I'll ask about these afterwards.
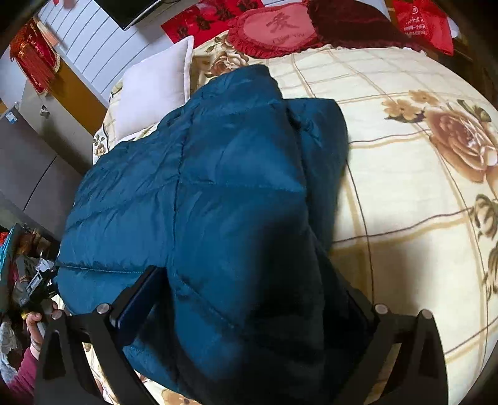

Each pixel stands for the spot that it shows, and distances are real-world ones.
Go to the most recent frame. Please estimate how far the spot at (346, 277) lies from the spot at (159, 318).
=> About 11.5 cm.
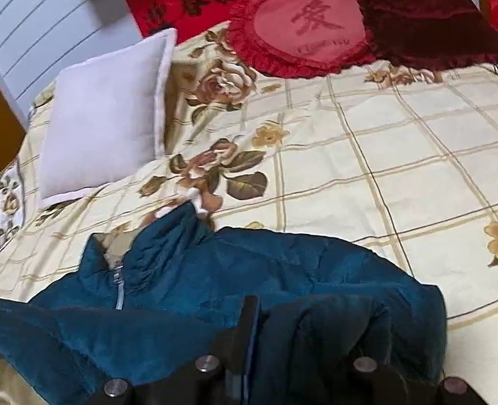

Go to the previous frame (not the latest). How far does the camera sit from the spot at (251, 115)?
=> About 10.5 cm.
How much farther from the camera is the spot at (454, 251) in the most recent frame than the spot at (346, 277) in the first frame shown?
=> 11.0 cm.
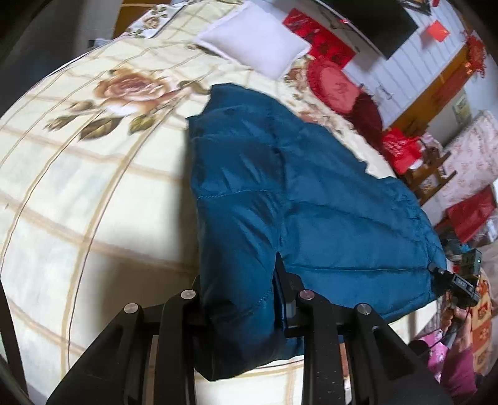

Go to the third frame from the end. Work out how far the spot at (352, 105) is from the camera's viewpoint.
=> About 18.2 cm.
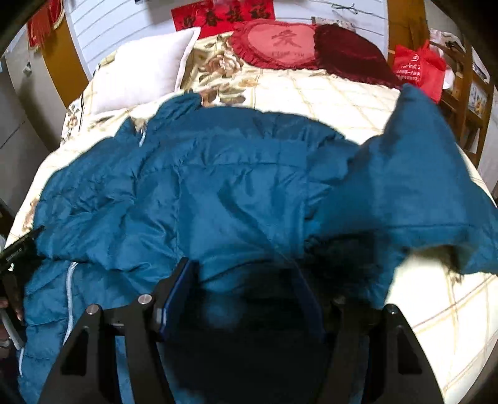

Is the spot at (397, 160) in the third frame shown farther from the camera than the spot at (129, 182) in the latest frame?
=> Yes.
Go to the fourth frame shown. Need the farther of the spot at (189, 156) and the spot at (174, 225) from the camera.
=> The spot at (189, 156).
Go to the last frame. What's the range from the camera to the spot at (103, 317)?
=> About 5.9 cm.
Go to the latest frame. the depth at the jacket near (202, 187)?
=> About 15.4 cm.
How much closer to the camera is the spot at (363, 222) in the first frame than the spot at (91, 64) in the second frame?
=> 54.2 cm.
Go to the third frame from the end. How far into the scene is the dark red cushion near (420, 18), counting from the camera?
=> About 61.8 cm.
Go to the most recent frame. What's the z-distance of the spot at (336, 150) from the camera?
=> About 15.9 cm.
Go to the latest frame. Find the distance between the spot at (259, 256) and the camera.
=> About 12.5 cm.
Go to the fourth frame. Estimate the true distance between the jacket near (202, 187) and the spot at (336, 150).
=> About 12.9 cm.
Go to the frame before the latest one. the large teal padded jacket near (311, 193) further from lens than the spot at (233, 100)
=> No.
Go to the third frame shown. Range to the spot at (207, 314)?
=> About 7.3 cm.
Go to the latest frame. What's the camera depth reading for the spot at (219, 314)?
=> About 10.8 cm.
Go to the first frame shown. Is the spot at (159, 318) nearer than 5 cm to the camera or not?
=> No.
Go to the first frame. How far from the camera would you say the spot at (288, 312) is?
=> About 6.2 cm.
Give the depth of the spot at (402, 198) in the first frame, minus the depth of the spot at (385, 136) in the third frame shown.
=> -113.3 cm.
